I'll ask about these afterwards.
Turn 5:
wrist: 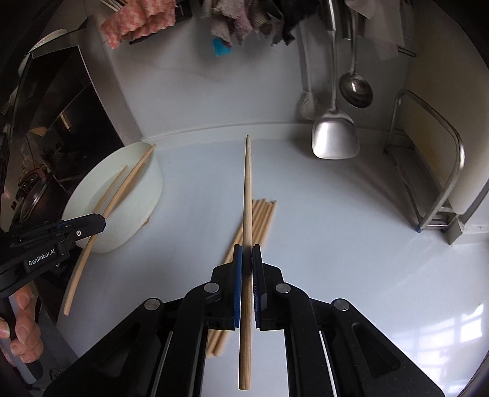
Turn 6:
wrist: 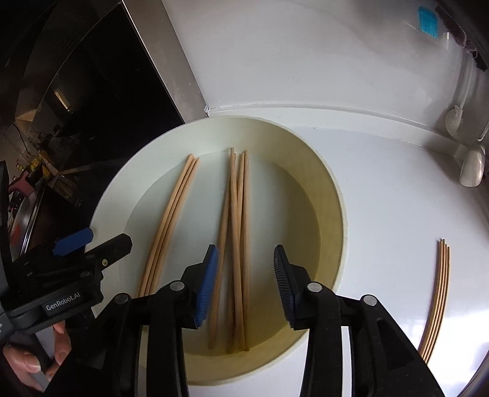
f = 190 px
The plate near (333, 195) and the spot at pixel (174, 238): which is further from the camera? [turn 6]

The spot at pixel (174, 238).

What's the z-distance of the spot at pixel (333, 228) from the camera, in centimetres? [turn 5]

24.8 centimeters.

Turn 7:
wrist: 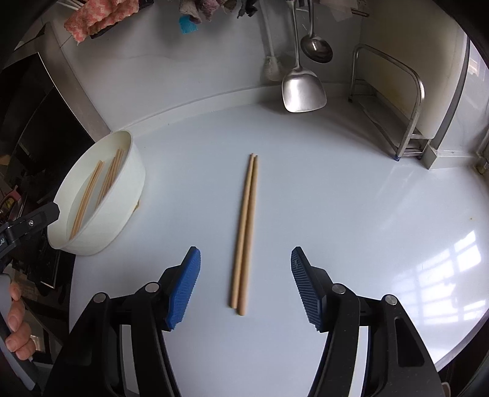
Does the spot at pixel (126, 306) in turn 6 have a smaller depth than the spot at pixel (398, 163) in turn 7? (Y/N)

Y.

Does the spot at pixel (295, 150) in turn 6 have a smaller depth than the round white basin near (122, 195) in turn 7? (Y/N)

Y.

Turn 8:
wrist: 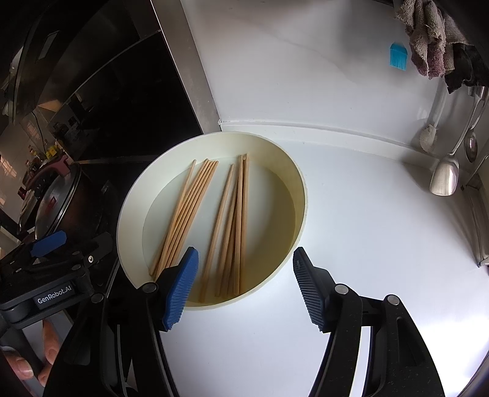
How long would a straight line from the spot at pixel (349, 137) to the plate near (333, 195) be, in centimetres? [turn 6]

19.2 centimeters.

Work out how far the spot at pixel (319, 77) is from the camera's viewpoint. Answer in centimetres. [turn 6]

21.4 centimeters.

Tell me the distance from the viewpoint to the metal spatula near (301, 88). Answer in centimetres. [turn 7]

30.4 centimeters.

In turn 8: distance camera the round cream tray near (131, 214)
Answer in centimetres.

28.2 centimeters.

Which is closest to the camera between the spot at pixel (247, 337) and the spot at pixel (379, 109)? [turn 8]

The spot at pixel (247, 337).

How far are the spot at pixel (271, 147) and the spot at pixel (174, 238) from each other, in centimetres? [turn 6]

16.0 centimeters.

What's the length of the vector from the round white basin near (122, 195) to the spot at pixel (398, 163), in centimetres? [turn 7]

47.1 centimeters.

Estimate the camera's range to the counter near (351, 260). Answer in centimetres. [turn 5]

21.2 centimeters.

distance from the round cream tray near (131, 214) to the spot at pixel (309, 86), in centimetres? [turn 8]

39.0 centimeters.

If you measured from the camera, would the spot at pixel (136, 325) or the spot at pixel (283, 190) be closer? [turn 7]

The spot at pixel (136, 325).

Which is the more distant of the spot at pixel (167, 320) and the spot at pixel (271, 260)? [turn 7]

The spot at pixel (271, 260).

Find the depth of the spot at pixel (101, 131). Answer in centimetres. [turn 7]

38.0 centimeters.

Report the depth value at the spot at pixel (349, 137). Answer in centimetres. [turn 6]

26.2 centimeters.

